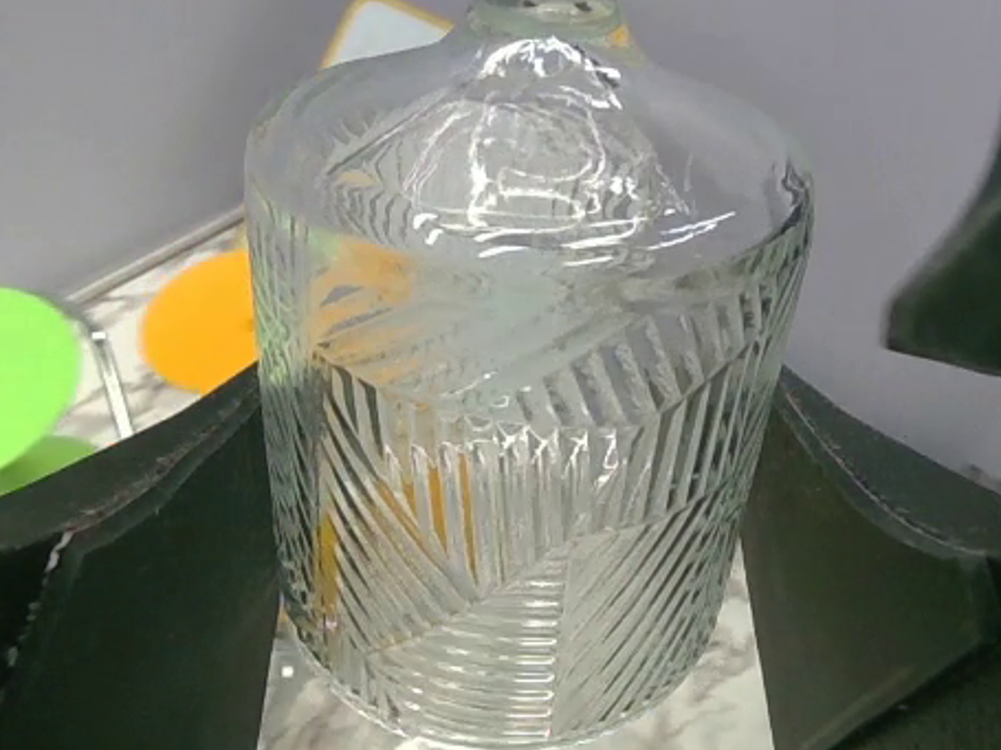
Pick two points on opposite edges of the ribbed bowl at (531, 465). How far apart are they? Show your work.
Actual span ≈ 6.4 cm
Edge pixels: (245, 196), (808, 250)
Span in the image = √((808 - 245)² + (250 - 196)²) = 566 px
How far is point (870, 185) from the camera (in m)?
0.764
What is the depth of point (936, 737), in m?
0.070
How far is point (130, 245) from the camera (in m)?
0.791
